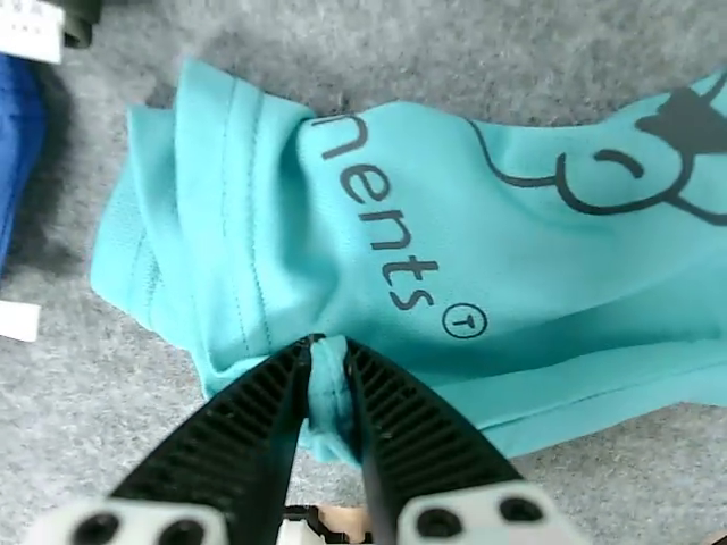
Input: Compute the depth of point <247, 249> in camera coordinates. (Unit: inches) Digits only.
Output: 5.1
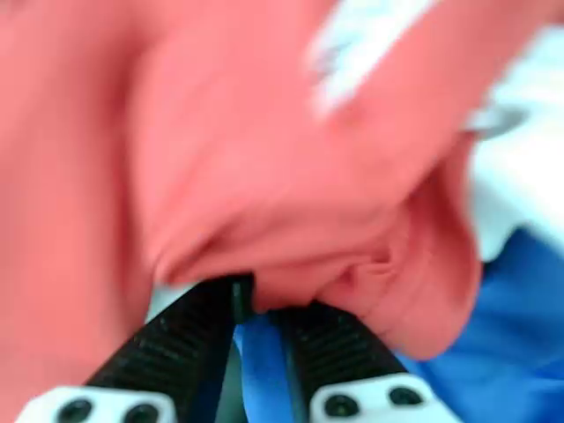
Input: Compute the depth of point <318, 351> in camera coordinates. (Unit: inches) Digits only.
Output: 3.5
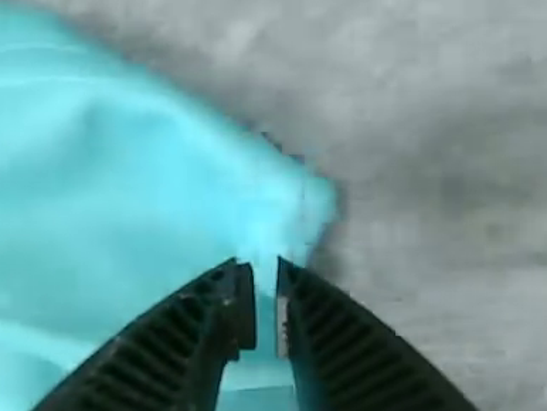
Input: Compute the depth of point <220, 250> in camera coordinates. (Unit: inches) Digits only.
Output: 5.6
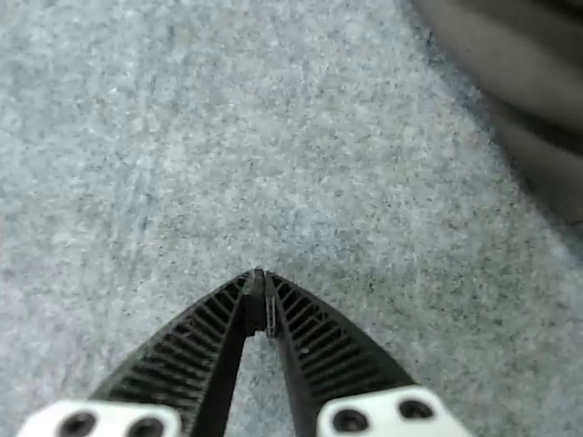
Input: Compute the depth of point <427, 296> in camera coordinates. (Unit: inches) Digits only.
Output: 5.2
